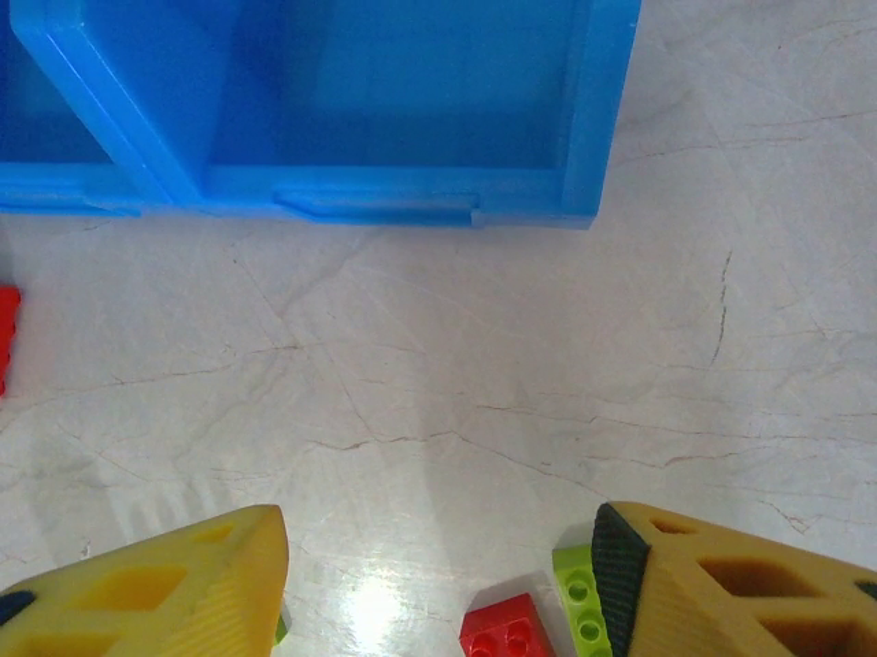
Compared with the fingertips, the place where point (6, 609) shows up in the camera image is lower.
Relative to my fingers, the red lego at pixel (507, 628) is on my right.
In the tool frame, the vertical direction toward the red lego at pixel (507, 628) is down.
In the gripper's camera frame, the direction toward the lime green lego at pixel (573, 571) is down.
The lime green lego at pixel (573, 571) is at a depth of 21.3 cm.
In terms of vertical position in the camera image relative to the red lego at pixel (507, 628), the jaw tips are further up.
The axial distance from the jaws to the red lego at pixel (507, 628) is 7.5 cm.
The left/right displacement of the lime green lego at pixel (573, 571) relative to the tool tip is 5.4 cm to the right.
